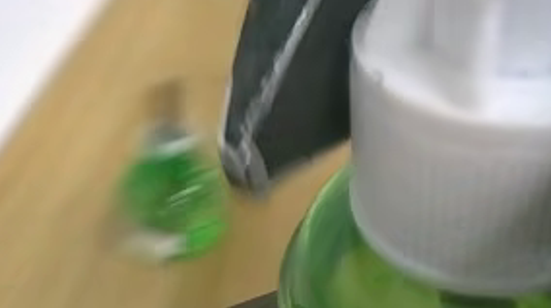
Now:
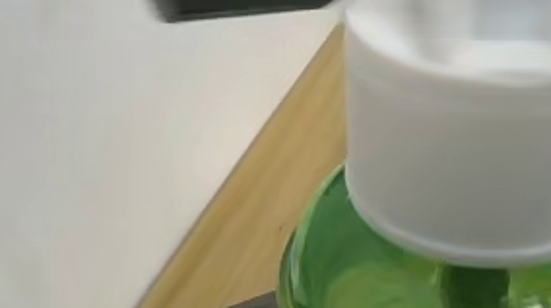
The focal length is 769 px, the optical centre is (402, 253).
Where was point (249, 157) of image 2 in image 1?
[20, 129]
